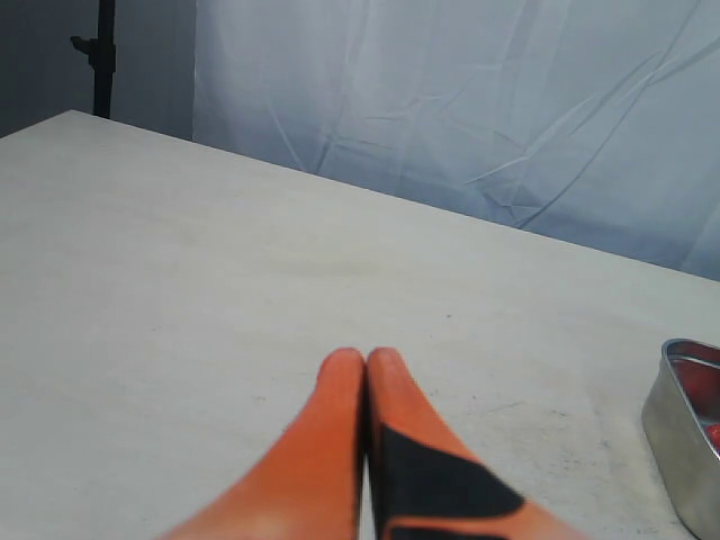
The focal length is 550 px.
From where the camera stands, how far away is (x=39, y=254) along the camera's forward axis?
43.0 cm

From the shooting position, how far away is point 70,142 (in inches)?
23.95

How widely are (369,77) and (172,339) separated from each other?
0.434 metres

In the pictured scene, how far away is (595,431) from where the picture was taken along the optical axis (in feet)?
1.319

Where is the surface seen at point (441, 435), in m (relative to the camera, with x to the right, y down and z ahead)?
(0.012, 0.028, 0.082)

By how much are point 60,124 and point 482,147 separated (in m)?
0.506

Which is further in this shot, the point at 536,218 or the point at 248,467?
the point at 536,218

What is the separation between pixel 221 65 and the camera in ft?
2.350

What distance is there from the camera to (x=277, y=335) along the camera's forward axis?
0.410m

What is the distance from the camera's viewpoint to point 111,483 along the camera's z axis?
28.5cm

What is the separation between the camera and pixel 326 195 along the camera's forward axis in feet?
2.121

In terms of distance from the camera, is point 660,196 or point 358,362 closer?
point 358,362

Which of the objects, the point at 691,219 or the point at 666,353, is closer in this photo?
the point at 666,353

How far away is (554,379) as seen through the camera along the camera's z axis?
0.443 m

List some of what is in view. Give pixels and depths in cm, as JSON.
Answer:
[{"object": "lunch box", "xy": [675, 417], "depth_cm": 36.2}]

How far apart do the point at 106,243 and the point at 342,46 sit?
0.374 m

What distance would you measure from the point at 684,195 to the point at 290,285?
533 mm

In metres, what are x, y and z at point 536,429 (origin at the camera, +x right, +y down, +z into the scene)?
(0.124, 0.128, 0.389)
